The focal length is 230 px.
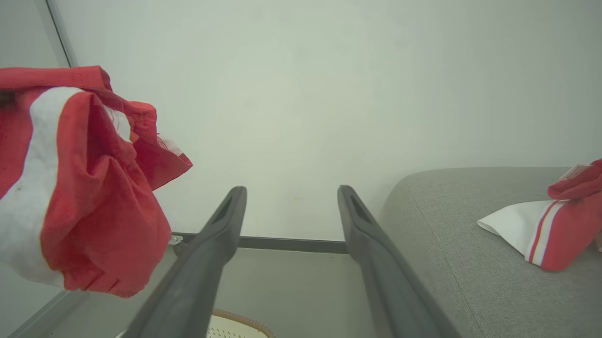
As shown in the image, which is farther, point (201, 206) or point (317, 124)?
point (201, 206)

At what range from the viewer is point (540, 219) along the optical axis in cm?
26.5

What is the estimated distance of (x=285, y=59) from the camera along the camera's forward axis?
0.529 meters

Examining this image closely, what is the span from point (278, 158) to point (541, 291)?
556 mm

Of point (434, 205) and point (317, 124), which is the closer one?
point (434, 205)

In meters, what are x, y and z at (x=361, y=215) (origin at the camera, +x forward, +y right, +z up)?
(0.091, 0.024, -0.011)

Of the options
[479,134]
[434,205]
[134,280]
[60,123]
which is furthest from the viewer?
[479,134]

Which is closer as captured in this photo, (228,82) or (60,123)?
(60,123)

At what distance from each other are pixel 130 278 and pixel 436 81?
2.015 ft

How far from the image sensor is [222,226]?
0.282 ft

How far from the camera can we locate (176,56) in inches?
22.40

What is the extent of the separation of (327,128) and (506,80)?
388mm

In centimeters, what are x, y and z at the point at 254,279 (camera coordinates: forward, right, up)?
(71.2, -14.6, -28.6)

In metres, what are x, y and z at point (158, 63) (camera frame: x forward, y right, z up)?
(0.585, -0.366, 0.316)

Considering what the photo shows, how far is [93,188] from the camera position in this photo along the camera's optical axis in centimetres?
15.9

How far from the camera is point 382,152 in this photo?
0.587 m

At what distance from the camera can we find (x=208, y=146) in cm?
67.0

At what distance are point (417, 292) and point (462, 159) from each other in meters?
0.619

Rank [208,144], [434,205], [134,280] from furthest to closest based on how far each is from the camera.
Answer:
[208,144]
[434,205]
[134,280]

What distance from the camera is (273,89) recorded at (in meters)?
0.566

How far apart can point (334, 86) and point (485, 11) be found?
0.313 meters

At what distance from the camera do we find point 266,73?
0.551 metres

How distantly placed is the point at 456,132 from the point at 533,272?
0.380 meters
